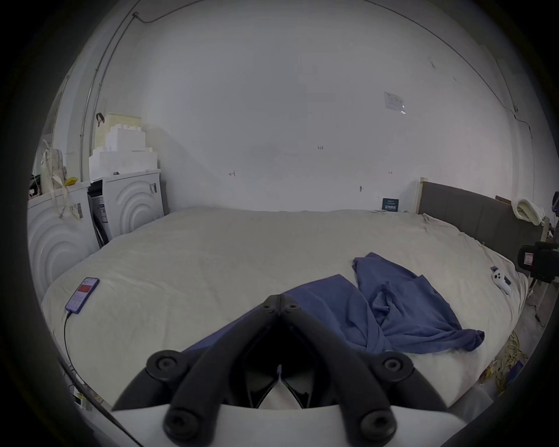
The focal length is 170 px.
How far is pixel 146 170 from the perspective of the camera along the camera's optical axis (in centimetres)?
87.0

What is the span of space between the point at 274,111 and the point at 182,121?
0.752 metres

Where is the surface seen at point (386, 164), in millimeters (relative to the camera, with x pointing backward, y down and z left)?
(-1088, -480, -854)

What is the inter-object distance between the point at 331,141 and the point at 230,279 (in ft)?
3.641

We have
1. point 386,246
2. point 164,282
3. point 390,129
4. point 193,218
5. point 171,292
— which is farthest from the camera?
point 390,129

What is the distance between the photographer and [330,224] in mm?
861

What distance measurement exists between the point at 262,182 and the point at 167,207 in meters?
0.887

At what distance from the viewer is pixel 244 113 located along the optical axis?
1.011 meters

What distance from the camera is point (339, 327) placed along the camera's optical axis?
0.269 m

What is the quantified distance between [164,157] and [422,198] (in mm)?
2208

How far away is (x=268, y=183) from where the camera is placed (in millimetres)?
1172

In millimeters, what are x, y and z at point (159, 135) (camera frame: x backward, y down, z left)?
(-1044, -770, 1043)

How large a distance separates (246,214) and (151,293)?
0.766m

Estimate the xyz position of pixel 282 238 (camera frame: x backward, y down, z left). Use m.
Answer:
(-0.682, 0.060, -0.009)

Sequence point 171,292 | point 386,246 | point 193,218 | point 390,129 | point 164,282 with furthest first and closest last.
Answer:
point 390,129 → point 193,218 → point 386,246 → point 164,282 → point 171,292

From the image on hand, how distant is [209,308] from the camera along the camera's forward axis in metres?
0.312

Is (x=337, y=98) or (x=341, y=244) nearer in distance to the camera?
(x=341, y=244)

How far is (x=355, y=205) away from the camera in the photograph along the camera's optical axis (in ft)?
3.949

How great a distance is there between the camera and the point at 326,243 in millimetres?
637

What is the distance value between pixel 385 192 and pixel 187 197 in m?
1.629

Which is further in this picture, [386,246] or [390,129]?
[390,129]

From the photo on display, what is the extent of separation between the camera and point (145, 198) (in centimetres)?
89.4

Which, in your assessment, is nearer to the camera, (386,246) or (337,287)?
(337,287)
